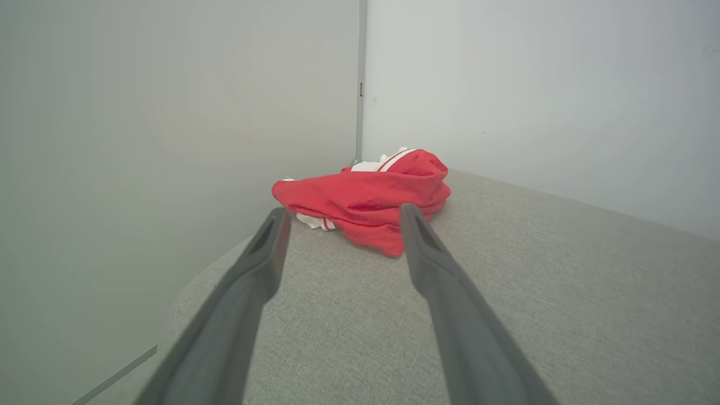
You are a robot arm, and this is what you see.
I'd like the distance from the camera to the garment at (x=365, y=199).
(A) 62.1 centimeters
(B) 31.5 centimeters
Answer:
(B) 31.5 centimeters
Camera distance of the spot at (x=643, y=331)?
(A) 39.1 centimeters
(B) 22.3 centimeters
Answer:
(B) 22.3 centimeters
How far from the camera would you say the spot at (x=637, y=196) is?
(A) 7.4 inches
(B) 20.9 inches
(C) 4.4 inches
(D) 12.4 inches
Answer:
(B) 20.9 inches
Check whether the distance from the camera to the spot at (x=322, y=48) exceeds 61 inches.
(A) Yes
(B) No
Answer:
(B) No
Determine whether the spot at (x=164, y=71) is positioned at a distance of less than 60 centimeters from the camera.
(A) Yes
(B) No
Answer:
(A) Yes
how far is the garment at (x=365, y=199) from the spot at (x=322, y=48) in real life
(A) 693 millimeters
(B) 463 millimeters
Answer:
(B) 463 millimeters
